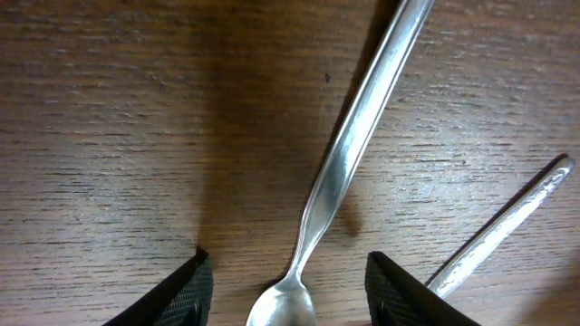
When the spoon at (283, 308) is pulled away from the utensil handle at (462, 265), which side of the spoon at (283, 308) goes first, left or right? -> left
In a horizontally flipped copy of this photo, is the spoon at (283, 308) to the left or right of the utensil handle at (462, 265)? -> right
